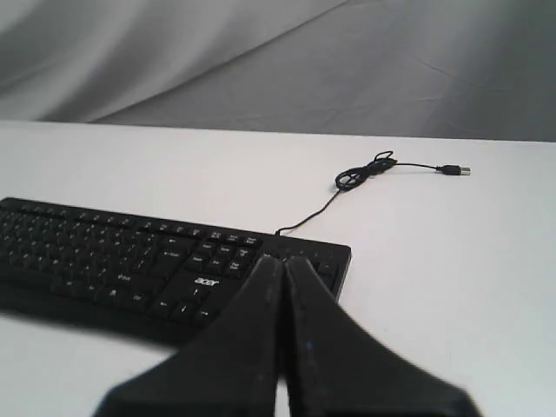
1. Which direction and how far sideways to align the fingertips with the keyboard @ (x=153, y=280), in cm?
10.8 to the left
2. After going 30 centimetres forward, am I still short of the keyboard?
No
